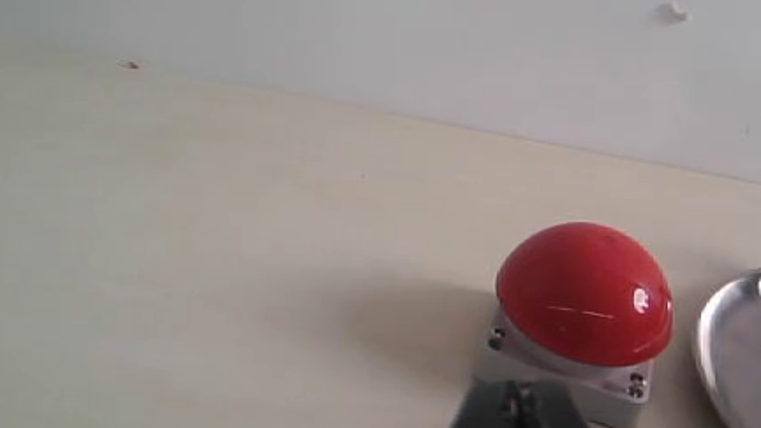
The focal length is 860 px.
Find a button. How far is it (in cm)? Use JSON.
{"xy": [582, 296], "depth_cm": 35.9}
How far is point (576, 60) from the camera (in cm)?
64.8
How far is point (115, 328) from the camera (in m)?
0.40
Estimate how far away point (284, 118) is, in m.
0.63
